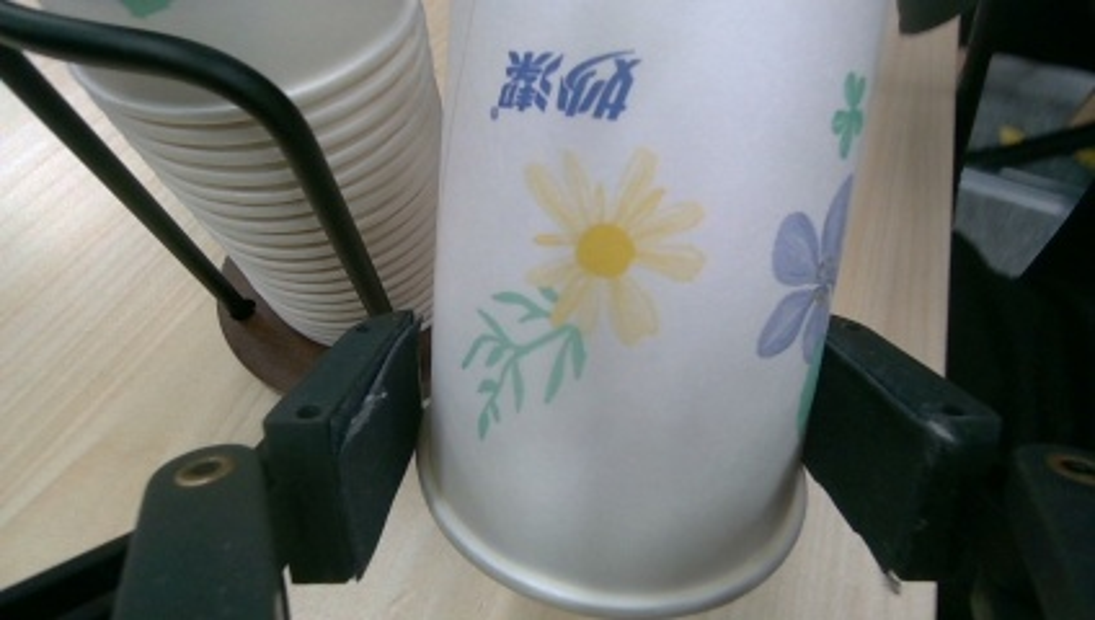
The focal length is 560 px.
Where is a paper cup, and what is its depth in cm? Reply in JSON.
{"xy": [654, 122], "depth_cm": 5.7}
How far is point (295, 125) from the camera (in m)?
0.094
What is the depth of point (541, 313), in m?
0.064
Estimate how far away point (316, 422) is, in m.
0.066
